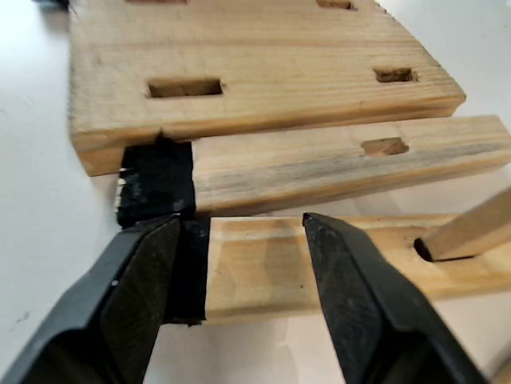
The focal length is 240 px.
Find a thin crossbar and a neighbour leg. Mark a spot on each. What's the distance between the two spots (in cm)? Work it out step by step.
Thin crossbar: at (468, 233), depth ≈ 9.7 cm
Neighbour leg: at (319, 168), depth ≈ 12.1 cm
Offset across the image ≈ 6.0 cm
Depth offset = 12.1 - 9.7 = 2.4 cm
Total distance = sqrt(offset across the image^2 + depth offset^2) = sqrt(6.0^2 + 2.4^2) = 6.5 cm
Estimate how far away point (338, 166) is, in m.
0.12
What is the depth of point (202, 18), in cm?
14.4
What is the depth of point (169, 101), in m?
0.12
